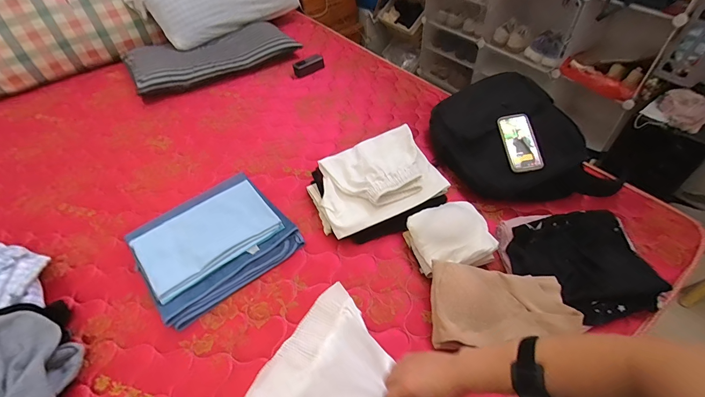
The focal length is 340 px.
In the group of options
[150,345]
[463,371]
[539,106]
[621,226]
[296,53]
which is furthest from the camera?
[296,53]

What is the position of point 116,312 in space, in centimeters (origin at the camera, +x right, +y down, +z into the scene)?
(-54.5, 26.4, 79.9)

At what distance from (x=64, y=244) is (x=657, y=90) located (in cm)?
209.9

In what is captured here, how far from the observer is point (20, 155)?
122.3cm

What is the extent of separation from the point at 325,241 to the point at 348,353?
306mm

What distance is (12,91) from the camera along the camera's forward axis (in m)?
1.437

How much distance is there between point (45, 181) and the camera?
44.75 inches

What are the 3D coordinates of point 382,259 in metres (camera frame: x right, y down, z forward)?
(0.074, 0.150, 0.841)

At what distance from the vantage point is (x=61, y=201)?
3.499 feet

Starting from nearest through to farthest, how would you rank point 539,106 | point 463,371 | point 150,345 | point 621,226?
point 463,371 < point 150,345 < point 621,226 < point 539,106

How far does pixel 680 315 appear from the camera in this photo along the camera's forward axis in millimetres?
1382

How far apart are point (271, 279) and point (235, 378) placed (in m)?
0.219

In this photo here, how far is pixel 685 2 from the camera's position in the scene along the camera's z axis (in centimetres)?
106.7

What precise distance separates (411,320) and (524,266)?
28.2 centimetres

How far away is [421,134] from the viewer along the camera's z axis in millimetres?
1203

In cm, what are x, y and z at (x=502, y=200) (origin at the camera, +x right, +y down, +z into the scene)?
(41.4, 0.7, 93.4)

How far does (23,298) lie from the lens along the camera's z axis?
0.765 meters

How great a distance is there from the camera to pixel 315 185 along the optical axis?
0.951 m

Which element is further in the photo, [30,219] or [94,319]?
[30,219]

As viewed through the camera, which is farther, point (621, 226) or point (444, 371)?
point (621, 226)

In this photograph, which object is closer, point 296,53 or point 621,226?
point 621,226

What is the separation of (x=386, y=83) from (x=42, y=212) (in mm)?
1243

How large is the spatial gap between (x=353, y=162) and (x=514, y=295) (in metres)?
0.492
